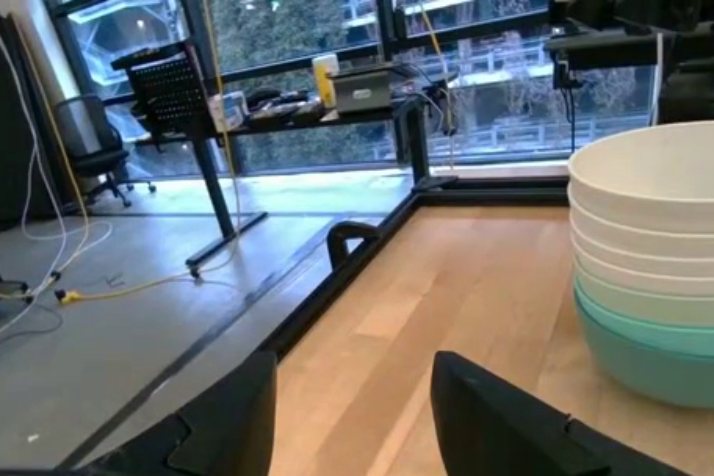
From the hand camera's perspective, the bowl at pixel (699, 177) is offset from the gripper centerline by 0.6 cm up.
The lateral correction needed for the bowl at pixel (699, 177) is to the right.
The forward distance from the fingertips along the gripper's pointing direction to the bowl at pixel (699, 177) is 27.1 cm.
